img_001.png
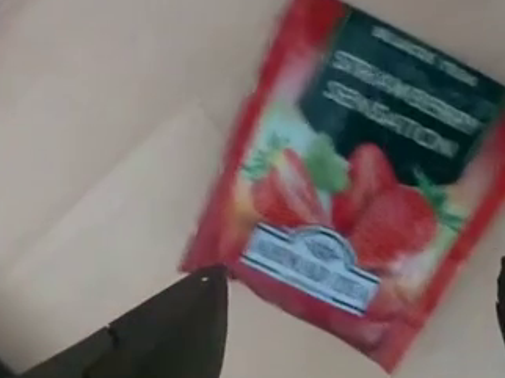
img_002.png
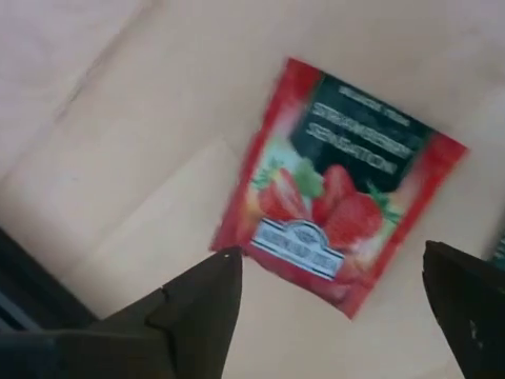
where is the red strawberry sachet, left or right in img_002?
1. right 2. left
1.

